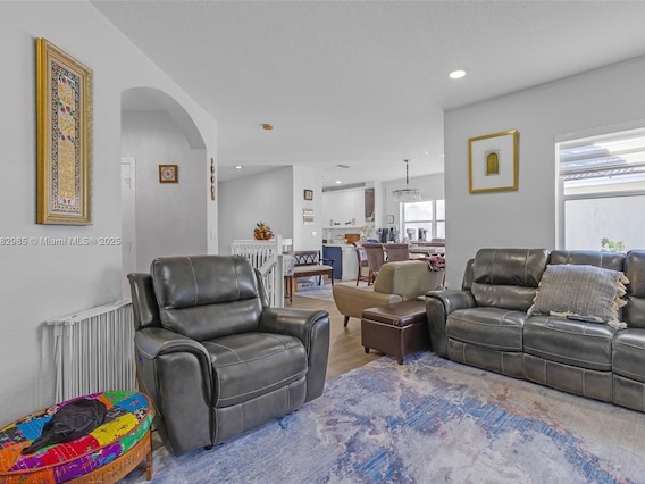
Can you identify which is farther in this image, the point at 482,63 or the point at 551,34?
the point at 482,63

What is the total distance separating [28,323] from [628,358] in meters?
3.42

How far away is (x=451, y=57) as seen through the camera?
290 centimetres

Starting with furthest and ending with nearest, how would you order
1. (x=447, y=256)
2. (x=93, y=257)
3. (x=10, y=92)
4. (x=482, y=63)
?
(x=447, y=256), (x=482, y=63), (x=93, y=257), (x=10, y=92)

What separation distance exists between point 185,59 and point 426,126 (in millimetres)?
3163

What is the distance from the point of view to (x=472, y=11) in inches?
90.1

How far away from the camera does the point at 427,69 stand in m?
3.13

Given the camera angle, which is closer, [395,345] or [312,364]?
[312,364]

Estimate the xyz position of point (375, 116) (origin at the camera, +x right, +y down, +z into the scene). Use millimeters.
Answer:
(674, -1584, 4426)

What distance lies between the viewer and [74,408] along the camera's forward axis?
1.62 metres

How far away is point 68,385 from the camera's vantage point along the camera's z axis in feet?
6.47

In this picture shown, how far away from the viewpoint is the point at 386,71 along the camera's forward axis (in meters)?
3.17

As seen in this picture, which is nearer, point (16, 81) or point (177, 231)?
point (16, 81)

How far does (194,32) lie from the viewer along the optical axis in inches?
103

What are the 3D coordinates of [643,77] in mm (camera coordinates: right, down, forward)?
(2732, -1396, 2877)

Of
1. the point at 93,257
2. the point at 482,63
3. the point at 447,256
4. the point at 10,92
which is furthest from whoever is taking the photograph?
the point at 447,256

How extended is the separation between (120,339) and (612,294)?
3.49 m

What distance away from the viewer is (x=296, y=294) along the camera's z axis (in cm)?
674

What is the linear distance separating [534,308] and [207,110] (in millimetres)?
3987

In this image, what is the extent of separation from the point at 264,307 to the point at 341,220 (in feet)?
26.5

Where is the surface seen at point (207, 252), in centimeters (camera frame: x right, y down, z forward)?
(-137, 13, 428)

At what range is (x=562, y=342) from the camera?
7.84ft

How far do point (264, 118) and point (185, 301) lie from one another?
2955mm
